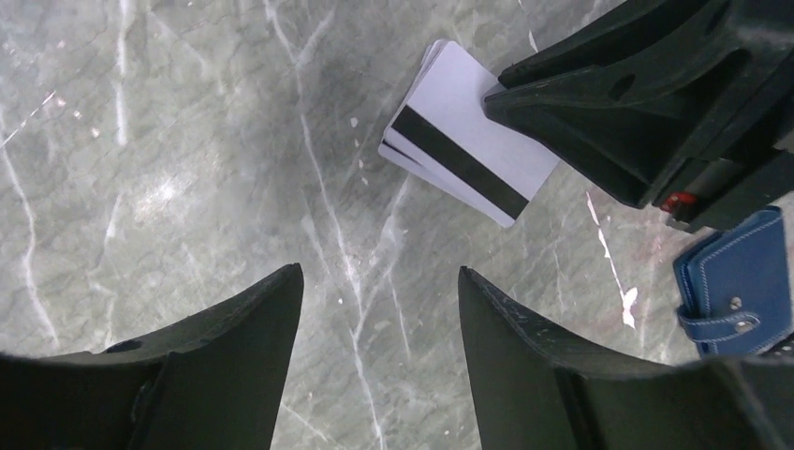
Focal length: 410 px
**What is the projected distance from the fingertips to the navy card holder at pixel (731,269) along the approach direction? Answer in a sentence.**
The gripper's remaining advance to be level with the navy card holder at pixel (731,269) is 69 mm.

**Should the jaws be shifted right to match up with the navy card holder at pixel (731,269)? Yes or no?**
yes

